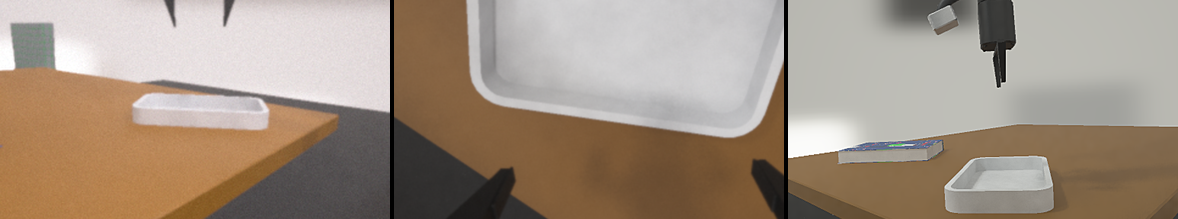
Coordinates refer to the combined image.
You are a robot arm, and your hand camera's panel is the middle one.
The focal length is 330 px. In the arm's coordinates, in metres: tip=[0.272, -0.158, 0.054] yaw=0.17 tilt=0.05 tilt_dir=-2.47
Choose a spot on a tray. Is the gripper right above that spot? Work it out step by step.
Tray: at (626, 26)
Where the gripper would land: (636, 34)
Offset right in the image ~ -0.007 m
Offset up in the image ~ 0.006 m
Image right, in the arm's axes = (cos(yaw), sin(yaw)) = (cos(0.17), sin(0.17)) = (0.986, 0.169)
Image up, in the arm's axes = (-sin(yaw), cos(yaw)) = (-0.169, 0.986)
Move = offset right * image right + offset up * image up = -0.007 * (0.986, 0.169) + 0.006 * (-0.169, 0.986) = (-0.008, 0.005) m
Target = tip + move = (0.272, -0.158) + (-0.008, 0.005) = (0.264, -0.153) m
Length of the move = sqrt((-0.008)**2 + 0.005**2) = 0.009 m
Lined up (within 0.02 m)? 0.009 < 0.02, so yes
